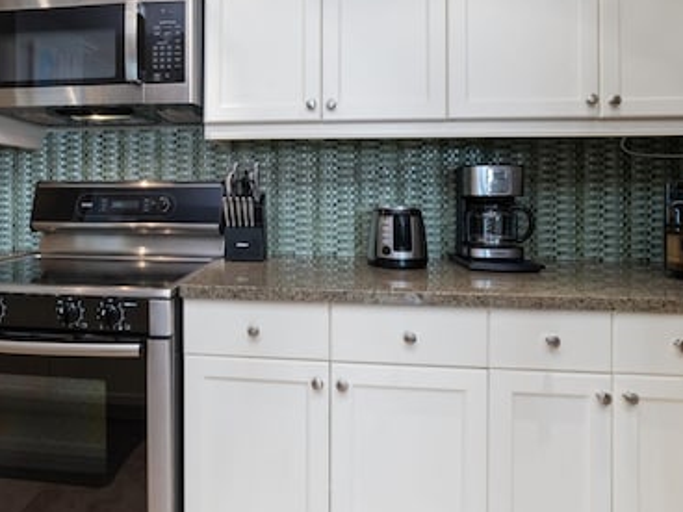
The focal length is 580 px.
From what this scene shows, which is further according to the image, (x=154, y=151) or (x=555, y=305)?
(x=154, y=151)

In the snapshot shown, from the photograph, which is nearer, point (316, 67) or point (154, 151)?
point (316, 67)

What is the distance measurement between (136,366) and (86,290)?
0.24 meters

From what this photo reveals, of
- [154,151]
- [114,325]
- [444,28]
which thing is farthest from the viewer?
[154,151]

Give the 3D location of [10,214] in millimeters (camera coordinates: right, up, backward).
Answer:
(-1365, 168, -2230)

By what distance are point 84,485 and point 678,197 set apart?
1.86 m

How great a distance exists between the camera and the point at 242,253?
2.00 m

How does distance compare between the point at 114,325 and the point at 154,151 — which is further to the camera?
the point at 154,151

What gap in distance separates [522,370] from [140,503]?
1.06 m

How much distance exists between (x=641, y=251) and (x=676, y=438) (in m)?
0.82

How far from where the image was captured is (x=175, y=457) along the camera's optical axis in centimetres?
158

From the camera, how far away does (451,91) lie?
182 centimetres

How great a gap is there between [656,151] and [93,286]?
1.94 m

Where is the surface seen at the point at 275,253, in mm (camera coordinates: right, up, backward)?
(-259, 13, -2213)

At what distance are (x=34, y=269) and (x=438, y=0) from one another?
1.55m

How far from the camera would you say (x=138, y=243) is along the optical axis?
2108 millimetres

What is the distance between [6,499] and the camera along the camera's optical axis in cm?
158

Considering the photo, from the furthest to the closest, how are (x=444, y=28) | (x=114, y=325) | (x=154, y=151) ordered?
(x=154, y=151)
(x=444, y=28)
(x=114, y=325)

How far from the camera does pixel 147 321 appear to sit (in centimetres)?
151

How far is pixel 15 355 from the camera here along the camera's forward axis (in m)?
1.52

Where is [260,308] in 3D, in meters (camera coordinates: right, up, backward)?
(-0.22, -0.14, -1.57)

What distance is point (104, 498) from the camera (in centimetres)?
155

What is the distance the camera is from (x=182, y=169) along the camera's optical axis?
2.19 meters
